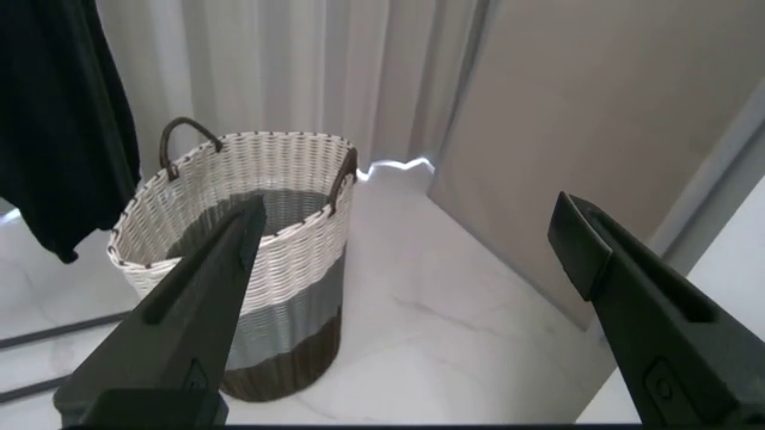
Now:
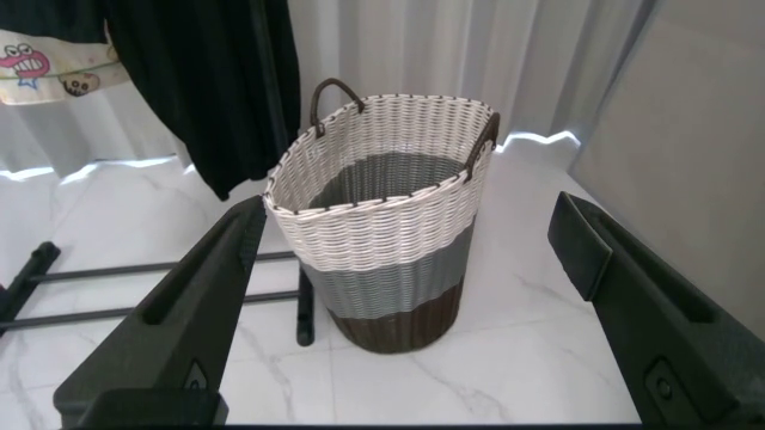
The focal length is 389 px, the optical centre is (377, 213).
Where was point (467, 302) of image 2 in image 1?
[349, 331]
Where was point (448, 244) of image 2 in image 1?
[320, 278]
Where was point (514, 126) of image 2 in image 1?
[375, 155]
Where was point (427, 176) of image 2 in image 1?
[295, 211]
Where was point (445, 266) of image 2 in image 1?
[320, 300]
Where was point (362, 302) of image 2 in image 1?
[237, 352]
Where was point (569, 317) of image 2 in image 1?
[441, 328]
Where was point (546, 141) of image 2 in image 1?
[405, 167]
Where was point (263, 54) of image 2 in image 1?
[95, 92]
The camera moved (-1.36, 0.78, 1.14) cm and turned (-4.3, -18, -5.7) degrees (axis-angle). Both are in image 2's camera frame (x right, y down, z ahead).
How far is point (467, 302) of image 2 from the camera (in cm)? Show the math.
Same point in image 1: (349, 331)
Lens distortion: small
With the camera's turn undone = (349, 331) rotated by (4.3, 18, 5.7) degrees = (462, 305)
Parallax in x = 462 - 467 = -5 px, too small to triangulate
Depth by eye: about 96.9 cm
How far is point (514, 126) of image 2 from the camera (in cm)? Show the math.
Same point in image 1: (375, 155)
Lens distortion: small
With the camera's turn undone = (375, 155) rotated by (4.3, 18, 5.7) degrees = (510, 127)
Parallax in x = 510 - 514 = -4 px, too small to triangulate
Depth by eye: about 159.0 cm
